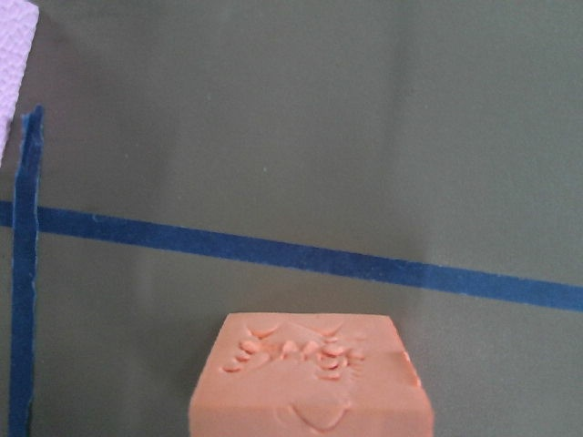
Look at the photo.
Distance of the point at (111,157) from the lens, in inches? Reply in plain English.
The estimated depth of the point at (111,157) from the camera is 6.0 inches.

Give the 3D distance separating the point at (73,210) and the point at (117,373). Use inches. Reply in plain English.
In the real scene, the point at (73,210) and the point at (117,373) are separated by 2.6 inches, point to point.

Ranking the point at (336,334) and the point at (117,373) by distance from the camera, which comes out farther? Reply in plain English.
Measured from the camera, the farther of the point at (336,334) and the point at (117,373) is the point at (117,373).

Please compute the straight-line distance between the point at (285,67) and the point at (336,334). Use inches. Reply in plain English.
The vector from the point at (285,67) to the point at (336,334) has a length of 3.7 inches.

